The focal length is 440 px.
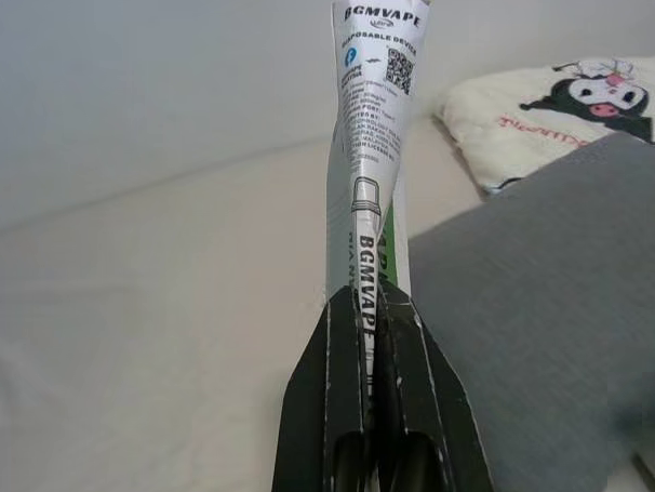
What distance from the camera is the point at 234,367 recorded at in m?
0.488

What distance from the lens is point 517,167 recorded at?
25.49 inches

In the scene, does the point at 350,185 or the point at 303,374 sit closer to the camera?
the point at 303,374

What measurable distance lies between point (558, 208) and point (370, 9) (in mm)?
344

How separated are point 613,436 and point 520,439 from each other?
5.1cm

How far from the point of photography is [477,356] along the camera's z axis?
317mm

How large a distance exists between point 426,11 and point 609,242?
0.314m

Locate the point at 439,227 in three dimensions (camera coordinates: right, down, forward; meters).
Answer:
(0.110, -0.018, 0.435)

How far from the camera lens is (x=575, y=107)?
0.774m

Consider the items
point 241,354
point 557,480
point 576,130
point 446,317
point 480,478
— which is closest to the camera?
point 480,478

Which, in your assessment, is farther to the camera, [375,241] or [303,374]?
[375,241]

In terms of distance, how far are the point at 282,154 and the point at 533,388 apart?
0.670 meters

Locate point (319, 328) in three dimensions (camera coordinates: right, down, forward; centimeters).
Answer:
(-0.2, 1.6, 8.5)

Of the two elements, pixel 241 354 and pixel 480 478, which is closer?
pixel 480 478

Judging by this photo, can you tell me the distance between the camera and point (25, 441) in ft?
1.575

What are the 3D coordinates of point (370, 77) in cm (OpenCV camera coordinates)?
(1.2, -4.6, 12.1)

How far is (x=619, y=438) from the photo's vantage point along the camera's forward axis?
253 mm

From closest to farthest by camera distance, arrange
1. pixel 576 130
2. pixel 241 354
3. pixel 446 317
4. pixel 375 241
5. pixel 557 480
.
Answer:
1. pixel 375 241
2. pixel 557 480
3. pixel 446 317
4. pixel 241 354
5. pixel 576 130

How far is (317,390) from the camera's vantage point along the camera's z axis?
7.1 cm

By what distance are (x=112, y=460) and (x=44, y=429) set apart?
10.9 cm

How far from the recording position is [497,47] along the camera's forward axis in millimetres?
855

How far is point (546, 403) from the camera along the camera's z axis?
0.904 ft

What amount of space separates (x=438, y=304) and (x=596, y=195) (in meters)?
0.192
